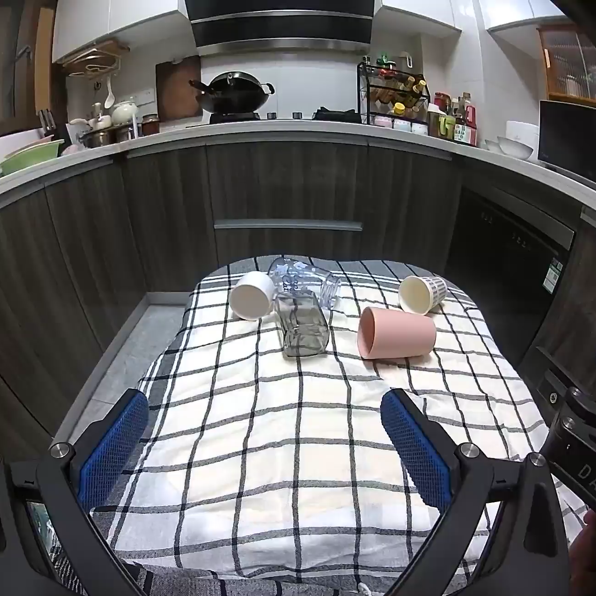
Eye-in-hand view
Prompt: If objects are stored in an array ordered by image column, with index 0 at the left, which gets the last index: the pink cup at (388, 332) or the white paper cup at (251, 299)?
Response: The pink cup

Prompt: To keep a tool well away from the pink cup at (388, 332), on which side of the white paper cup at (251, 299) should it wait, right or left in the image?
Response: Left

